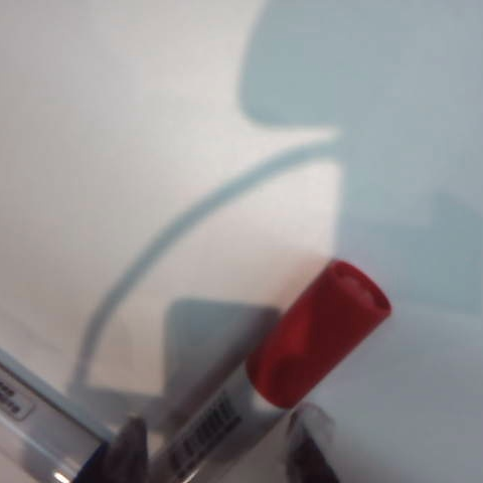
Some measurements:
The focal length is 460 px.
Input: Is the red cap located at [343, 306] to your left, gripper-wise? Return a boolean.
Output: False
